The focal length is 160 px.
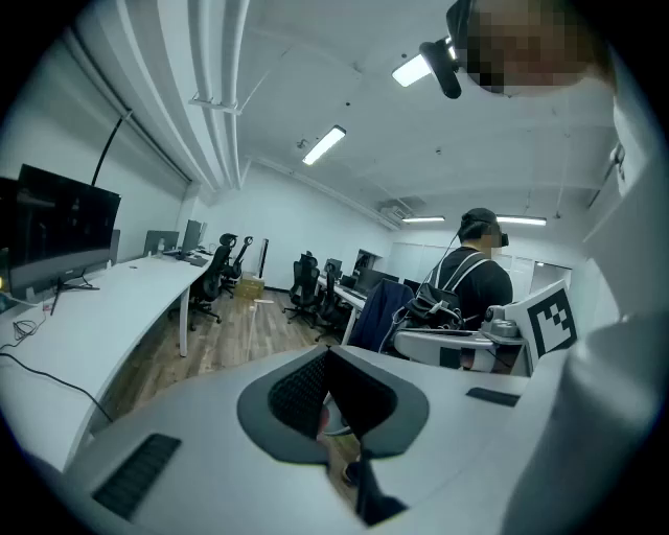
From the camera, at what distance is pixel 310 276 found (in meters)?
2.477

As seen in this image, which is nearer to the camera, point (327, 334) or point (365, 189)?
point (327, 334)

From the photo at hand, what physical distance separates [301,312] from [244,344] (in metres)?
1.315

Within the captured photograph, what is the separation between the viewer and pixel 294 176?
10.732 ft

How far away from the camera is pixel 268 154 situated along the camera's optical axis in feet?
9.613

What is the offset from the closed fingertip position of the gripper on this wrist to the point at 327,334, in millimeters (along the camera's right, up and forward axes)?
(-75, -1028, 2276)

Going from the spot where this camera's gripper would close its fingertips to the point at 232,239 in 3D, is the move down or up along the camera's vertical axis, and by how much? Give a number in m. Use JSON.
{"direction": "up", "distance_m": 0.384}

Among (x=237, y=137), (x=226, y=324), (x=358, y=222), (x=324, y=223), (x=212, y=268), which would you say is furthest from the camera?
(x=358, y=222)

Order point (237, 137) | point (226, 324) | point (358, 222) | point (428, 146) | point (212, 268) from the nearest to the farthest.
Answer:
point (212, 268), point (226, 324), point (428, 146), point (237, 137), point (358, 222)

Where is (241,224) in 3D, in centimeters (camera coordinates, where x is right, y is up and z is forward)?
(-197.3, 94.1, 313.9)

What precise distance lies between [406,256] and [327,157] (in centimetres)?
366.7

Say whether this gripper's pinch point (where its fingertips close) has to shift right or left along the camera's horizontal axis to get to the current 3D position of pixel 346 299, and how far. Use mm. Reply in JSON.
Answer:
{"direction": "right", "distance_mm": 191}

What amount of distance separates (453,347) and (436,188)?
4.425 m

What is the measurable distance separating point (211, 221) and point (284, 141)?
2.242m

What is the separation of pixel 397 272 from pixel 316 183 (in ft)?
11.840

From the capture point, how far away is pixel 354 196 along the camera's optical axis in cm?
433.7

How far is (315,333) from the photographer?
2.379 metres

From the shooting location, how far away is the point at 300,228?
381.9 cm

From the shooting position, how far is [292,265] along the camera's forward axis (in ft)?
12.751

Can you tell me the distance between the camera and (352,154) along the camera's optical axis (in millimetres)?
2836

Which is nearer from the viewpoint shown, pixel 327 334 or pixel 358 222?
pixel 327 334

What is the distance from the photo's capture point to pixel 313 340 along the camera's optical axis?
85.49 inches

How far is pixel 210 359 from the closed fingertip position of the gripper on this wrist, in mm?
1726

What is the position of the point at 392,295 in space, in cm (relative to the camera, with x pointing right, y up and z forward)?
(49.4, -23.2, 123.0)

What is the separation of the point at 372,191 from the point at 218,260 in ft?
14.030

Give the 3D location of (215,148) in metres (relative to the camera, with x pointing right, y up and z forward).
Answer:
(-1.273, 1.299, 1.256)

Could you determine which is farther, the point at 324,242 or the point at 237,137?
the point at 324,242
